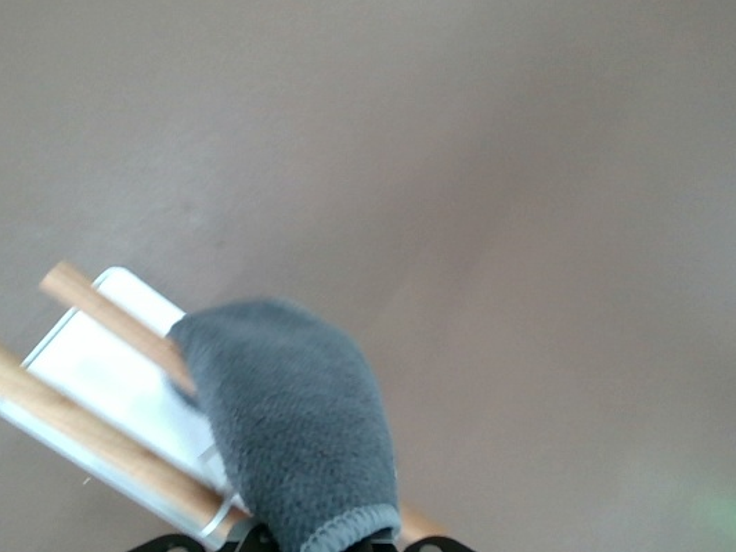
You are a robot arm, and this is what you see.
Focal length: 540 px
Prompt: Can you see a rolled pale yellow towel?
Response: no

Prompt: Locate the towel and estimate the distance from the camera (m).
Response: (x=296, y=430), 0.13 metres

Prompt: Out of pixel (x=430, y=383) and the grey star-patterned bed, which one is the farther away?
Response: not in this picture

